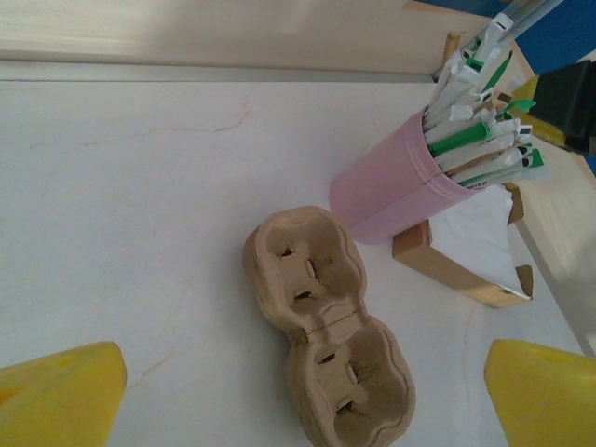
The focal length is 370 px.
- the surface at [342, 331] to the surface at [45, 381] dist: 268 mm
- distance camera to the surface at [468, 266]: 496 mm
- direct distance the surface at [279, 309]–the surface at [405, 169]: 182 mm
